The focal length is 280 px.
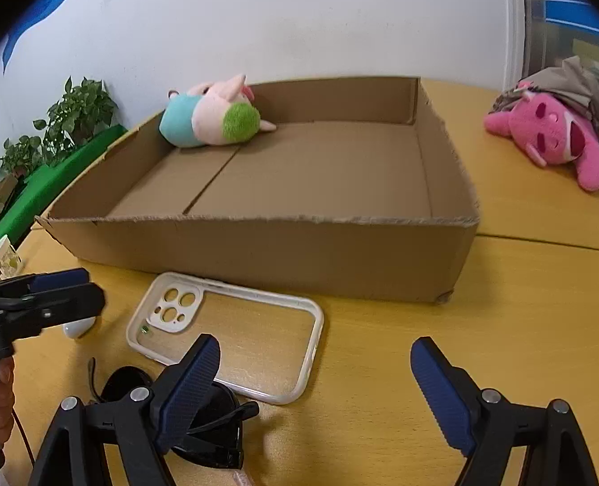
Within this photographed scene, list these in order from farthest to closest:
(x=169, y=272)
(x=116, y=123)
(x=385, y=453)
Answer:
(x=116, y=123) > (x=169, y=272) > (x=385, y=453)

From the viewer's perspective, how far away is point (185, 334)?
184 millimetres

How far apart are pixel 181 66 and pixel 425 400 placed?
1.188 metres

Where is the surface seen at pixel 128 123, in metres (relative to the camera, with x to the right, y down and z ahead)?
(-0.832, -0.589, 1.050)

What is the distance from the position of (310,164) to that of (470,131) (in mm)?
298

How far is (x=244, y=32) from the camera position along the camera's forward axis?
72.6 cm

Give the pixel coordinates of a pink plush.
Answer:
[549, 135]

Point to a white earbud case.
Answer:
(78, 329)

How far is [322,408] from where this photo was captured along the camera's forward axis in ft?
0.440

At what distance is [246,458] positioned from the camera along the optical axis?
0.117 metres

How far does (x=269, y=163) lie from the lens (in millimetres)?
338

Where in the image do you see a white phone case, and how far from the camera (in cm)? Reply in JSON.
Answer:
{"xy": [227, 323], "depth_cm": 18.6}

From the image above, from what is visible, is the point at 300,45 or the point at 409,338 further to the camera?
the point at 300,45

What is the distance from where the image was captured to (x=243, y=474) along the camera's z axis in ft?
0.344

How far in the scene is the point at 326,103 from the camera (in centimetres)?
40.0

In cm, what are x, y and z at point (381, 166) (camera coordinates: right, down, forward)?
(9.3, -8.9, 29.7)

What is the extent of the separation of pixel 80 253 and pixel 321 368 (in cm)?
30.3

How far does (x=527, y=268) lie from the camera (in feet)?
0.568

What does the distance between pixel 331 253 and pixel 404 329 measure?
0.072m

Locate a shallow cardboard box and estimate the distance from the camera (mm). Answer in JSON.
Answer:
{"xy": [267, 247], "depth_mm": 155}
